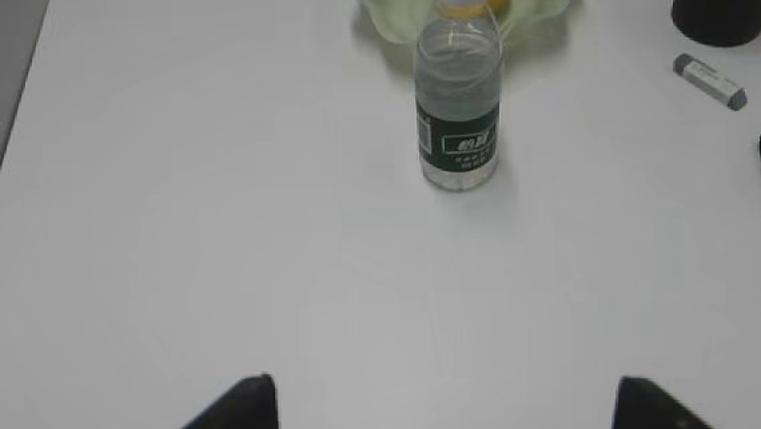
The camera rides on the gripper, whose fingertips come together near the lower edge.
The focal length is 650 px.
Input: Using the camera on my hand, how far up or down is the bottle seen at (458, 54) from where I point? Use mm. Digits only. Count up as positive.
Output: 40
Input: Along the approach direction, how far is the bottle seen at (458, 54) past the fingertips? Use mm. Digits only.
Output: 308
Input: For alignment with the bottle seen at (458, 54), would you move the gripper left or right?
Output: right
